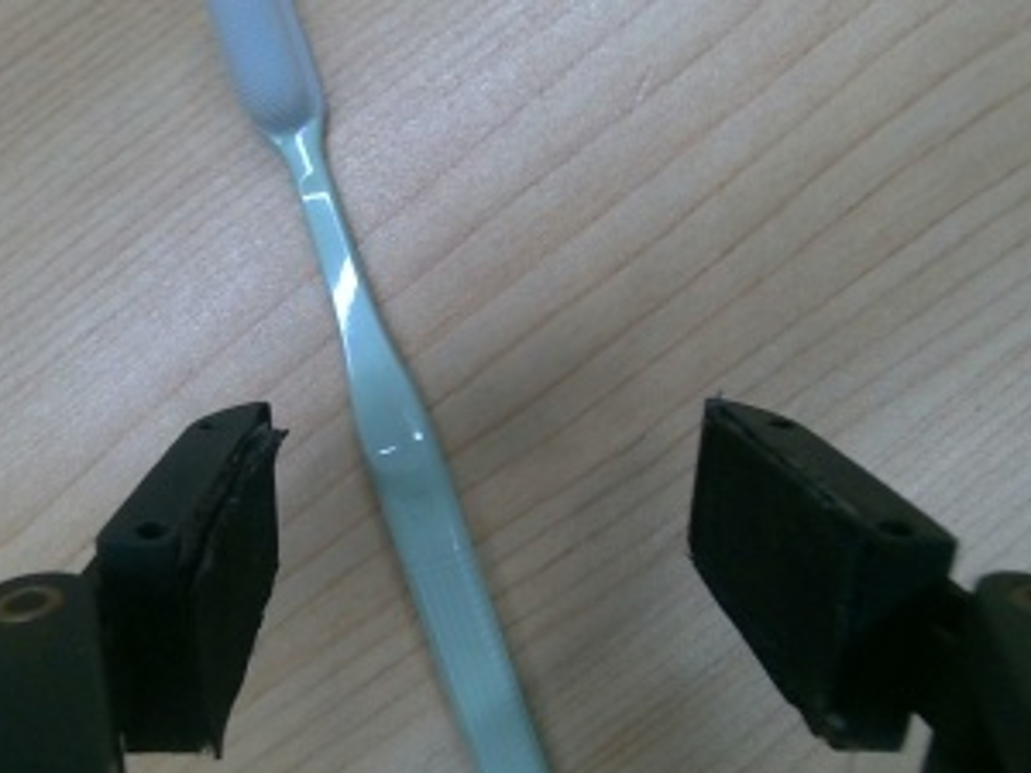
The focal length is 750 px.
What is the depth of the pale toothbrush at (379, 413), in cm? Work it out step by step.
Actual span ≈ 1.2 cm
Edge pixels: (354, 423), (419, 400)
Apparent span = √((419 − 354)² + (423 − 400)²) = 69 px
Distance from the camera = focal length × actual span / apparent span = 750 × 1.2 / 69 = 13.0 cm
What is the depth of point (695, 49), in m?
0.119
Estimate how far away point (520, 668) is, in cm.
13.7
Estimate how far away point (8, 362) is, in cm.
13.2
